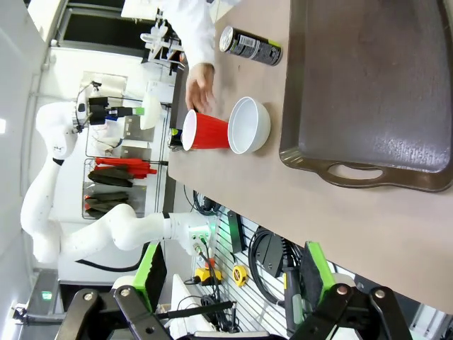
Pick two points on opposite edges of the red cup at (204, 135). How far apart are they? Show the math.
True span ~ 7.8 cm
Edges: (203, 114), (205, 148)
Span in the image = sqrt((205 - 203)**2 + (148 - 114)**2) = 34 px
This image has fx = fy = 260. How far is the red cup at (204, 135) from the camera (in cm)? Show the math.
Distance = focal length * true span / span in the image = 260 * 7.8 / 34 = 59.6 cm
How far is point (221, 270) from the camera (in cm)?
93.8
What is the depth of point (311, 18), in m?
0.381
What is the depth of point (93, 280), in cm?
389.8
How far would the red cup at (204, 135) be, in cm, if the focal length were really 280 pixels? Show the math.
Distance = focal length * true span / span in the image = 280 * 7.8 / 34 = 64.2 cm
